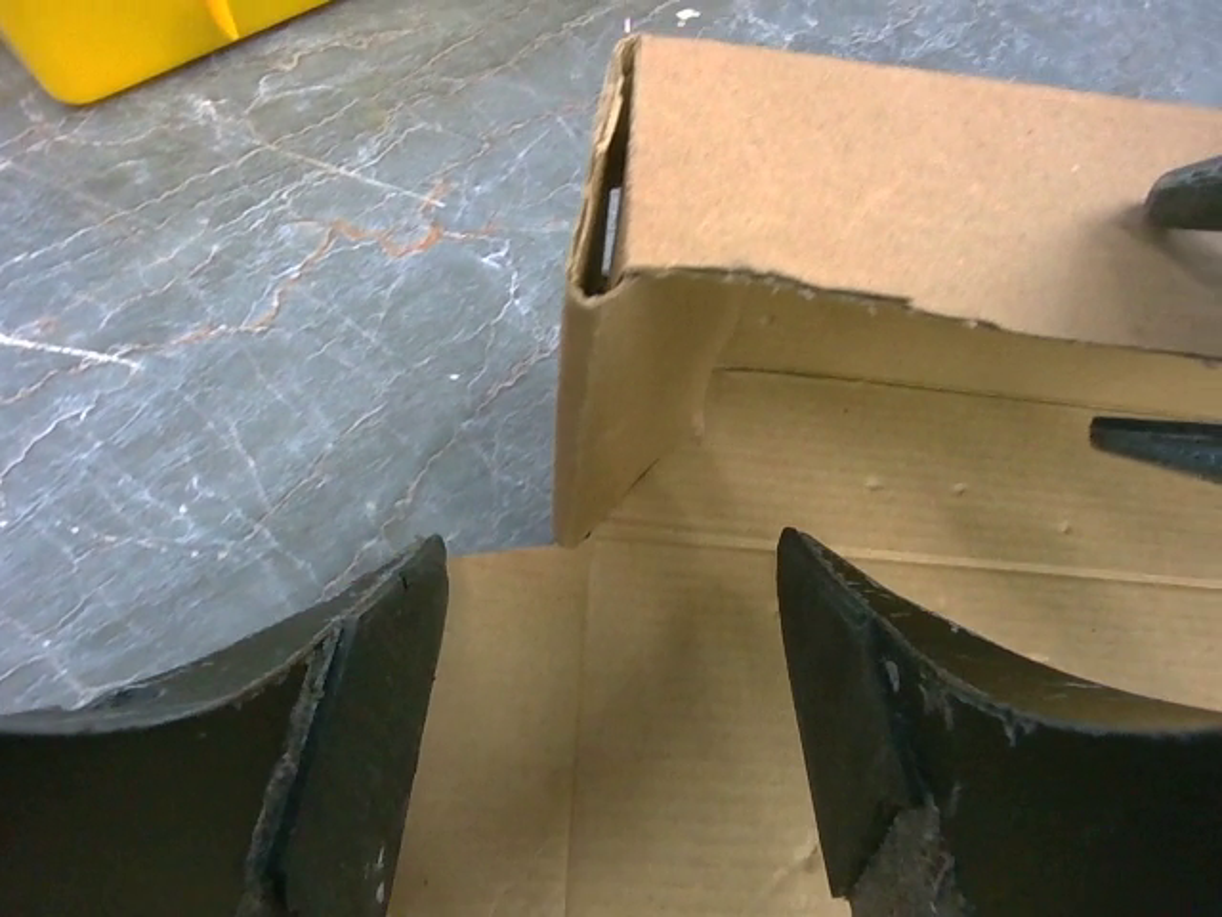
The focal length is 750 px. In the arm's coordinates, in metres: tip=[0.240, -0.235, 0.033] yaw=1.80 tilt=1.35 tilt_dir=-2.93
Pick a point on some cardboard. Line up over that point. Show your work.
Cardboard: at (867, 287)
Where the gripper would land: (602, 592)
Offset right in the picture ≈ 0.029 m
Offset up in the picture ≈ 0.016 m
Picture right, in the arm's axes = (cos(yaw), sin(yaw)) = (cos(1.80), sin(1.80)) = (-0.227, 0.974)
Picture up, in the arm's axes = (-sin(yaw), cos(yaw)) = (-0.974, -0.227)
Move = offset right * picture right + offset up * picture up = 0.029 * (-0.227, 0.974) + 0.016 * (-0.974, -0.227) = (-0.022, 0.025) m
Target = tip + move = (0.240, -0.235) + (-0.022, 0.025) = (0.218, -0.210) m
Distance to move = sqrt((-0.022)^2 + 0.025^2) = 0.033 m
Lined up before the move (within 0.02 m)? 0.033 >= 0.02, so no
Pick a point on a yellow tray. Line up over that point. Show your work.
Yellow tray: at (86, 48)
Where the gripper would land: (602, 592)
Offset right in the picture ≈ -0.142 m
Offset up in the picture ≈ 0.139 m
Picture right, in the arm's axes = (cos(yaw), sin(yaw)) = (cos(1.80), sin(1.80)) = (-0.227, 0.974)
Picture up, in the arm's axes = (-sin(yaw), cos(yaw)) = (-0.974, -0.227)
Move = offset right * picture right + offset up * picture up = -0.142 * (-0.227, 0.974) + 0.139 * (-0.974, -0.227) = (-0.103, -0.170) m
Target = tip + move = (0.240, -0.235) + (-0.103, -0.170) = (0.137, -0.405) m
Distance to move = sqrt((-0.103)^2 + (-0.170)^2) = 0.199 m
Lined up before the move (within 0.02 m)? 0.199 >= 0.02, so no
